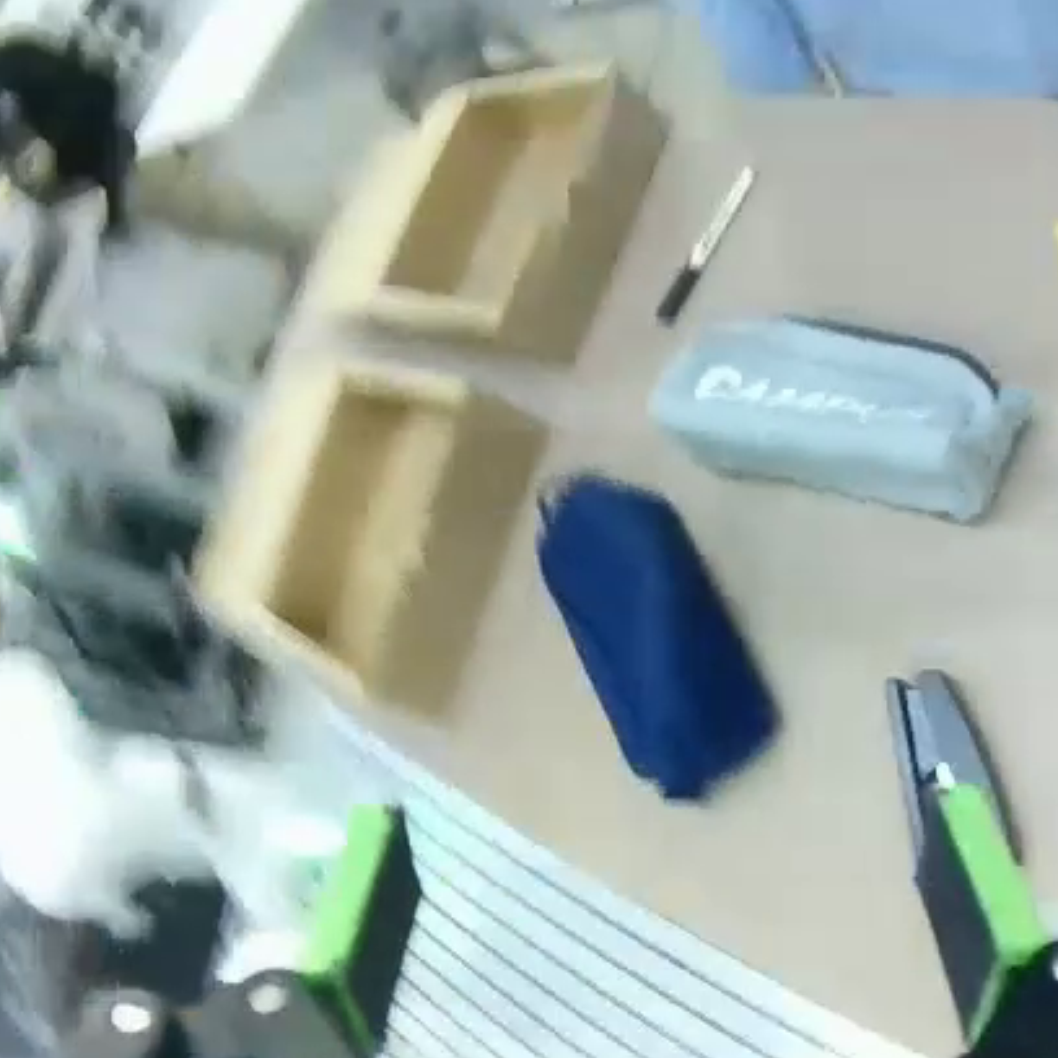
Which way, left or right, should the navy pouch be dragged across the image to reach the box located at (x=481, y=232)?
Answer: left
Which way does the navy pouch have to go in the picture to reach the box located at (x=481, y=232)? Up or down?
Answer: up
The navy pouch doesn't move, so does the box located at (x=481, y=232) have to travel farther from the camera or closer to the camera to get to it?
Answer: closer
